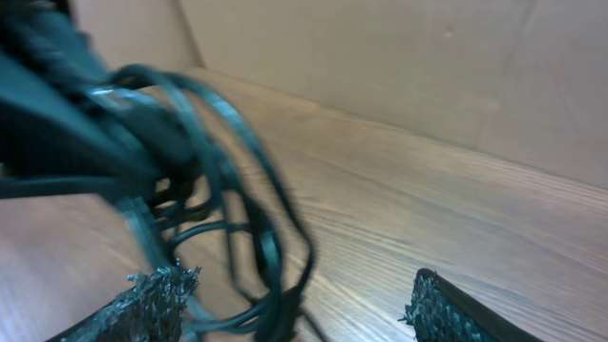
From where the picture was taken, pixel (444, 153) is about 24.7 inches away.
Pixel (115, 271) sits 21.8 inches from the camera.
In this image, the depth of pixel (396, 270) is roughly 19.1 inches.
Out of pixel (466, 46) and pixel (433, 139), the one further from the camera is pixel (433, 139).
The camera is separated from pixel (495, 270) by 18.3 inches.
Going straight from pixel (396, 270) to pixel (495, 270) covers 5.7 inches.
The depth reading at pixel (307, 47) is 27.6 inches.
